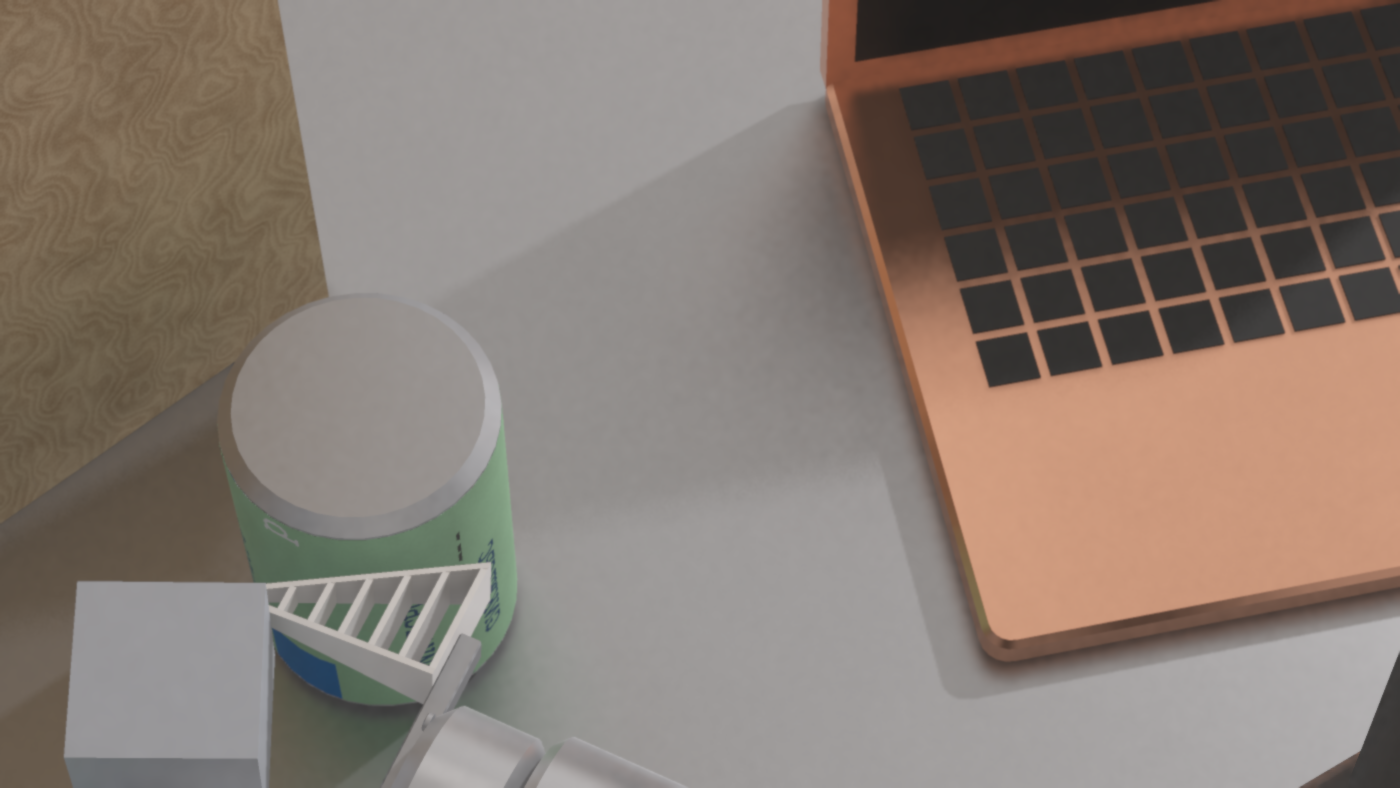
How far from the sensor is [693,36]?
3.328 feet

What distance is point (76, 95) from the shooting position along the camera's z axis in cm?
80.3

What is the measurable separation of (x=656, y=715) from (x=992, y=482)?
12.0 centimetres

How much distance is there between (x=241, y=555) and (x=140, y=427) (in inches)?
2.13

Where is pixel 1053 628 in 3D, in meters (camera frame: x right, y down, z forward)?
(0.101, 0.067, 0.895)

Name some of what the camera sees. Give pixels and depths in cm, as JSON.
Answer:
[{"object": "block", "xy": [170, 686], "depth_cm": 74.8}]

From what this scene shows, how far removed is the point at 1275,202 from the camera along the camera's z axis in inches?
38.13

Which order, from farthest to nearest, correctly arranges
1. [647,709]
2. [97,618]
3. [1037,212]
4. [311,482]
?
[1037,212], [647,709], [311,482], [97,618]

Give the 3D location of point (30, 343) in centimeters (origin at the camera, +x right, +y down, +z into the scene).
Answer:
(-18.4, -1.4, 86.7)

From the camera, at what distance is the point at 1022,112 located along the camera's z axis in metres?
0.986

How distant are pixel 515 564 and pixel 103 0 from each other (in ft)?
0.689

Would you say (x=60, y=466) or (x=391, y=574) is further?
(x=60, y=466)

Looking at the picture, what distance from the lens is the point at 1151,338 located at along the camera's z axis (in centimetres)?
94.3

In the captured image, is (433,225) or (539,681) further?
(433,225)

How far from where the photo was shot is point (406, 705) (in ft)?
2.934

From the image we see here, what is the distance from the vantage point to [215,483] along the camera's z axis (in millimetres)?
930

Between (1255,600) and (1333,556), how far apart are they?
2.7 centimetres

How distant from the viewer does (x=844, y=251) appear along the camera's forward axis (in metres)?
0.973
